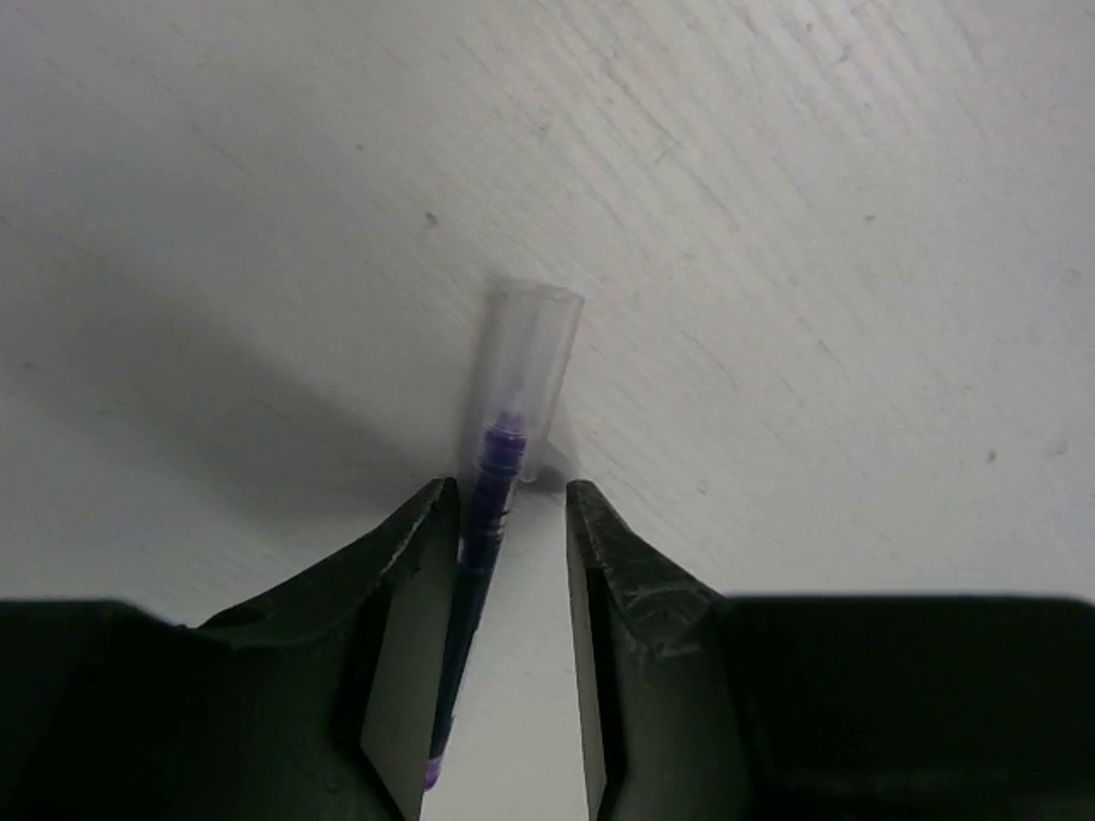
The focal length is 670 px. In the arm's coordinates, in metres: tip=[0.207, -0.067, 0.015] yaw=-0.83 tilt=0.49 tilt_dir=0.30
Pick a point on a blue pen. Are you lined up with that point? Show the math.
Blue pen: at (534, 329)
Spot straight below the gripper: (510, 492)
Gap right in the picture ~ 0.006 m
Gap up in the picture ~ 0.036 m
Picture right, in the arm's axes = (cos(yaw), sin(yaw)) = (cos(-0.83), sin(-0.83)) = (0.675, -0.738)
Picture up, in the arm's axes = (-sin(yaw), cos(yaw)) = (0.738, 0.675)
Move = gap right * picture right + gap up * picture up = 0.006 * (0.675, -0.738) + 0.036 * (0.738, 0.675) = (0.031, 0.020) m
Target = tip + move = (0.207, -0.067) + (0.031, 0.020) = (0.238, -0.047) m
Distance to move = sqrt(0.031**2 + 0.020**2) = 0.037 m
Lined up (within 0.02 m)? 0.037 >= 0.02, so no
